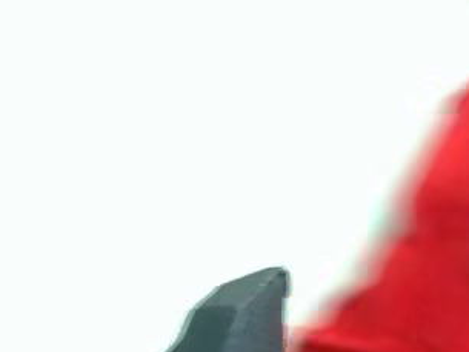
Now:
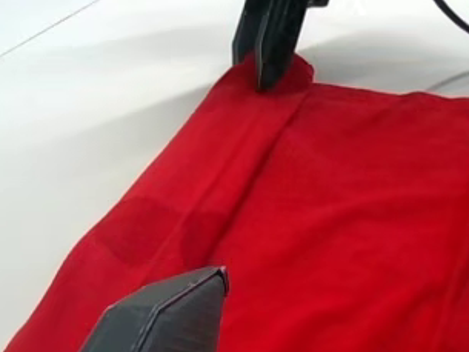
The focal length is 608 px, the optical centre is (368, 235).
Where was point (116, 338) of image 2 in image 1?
on the gripper
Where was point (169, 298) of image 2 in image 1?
on the gripper
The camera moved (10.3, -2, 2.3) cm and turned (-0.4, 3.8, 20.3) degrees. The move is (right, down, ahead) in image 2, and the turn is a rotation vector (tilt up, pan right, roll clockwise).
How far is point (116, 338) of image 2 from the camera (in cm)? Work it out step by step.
Same point in image 1: it moves with the camera, so can't triangulate
Depth ≈ 6.9 cm
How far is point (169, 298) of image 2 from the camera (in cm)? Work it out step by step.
Same point in image 1: it moves with the camera, so can't triangulate
Depth ≈ 7.9 cm
